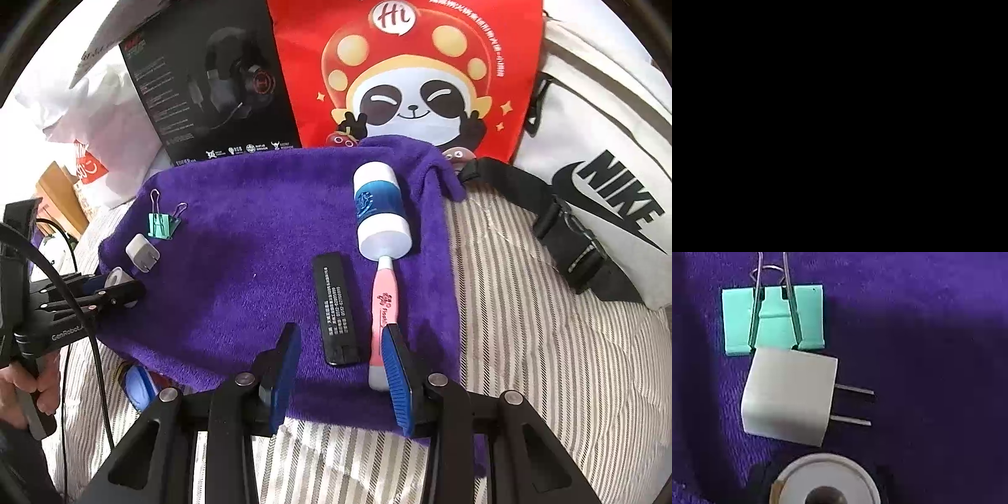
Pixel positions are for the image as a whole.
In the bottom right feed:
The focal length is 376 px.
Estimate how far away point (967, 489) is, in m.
0.13
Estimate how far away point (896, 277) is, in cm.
18.6
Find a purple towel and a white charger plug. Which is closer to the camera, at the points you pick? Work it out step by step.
Purple towel: pixel (950, 336), depth: about 17.1 cm
White charger plug: pixel (788, 397), depth: about 11.7 cm
Compare the depths: 11.7 < 17.1
Answer: white charger plug
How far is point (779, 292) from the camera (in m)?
0.15
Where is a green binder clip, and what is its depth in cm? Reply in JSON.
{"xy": [774, 318], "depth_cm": 14.8}
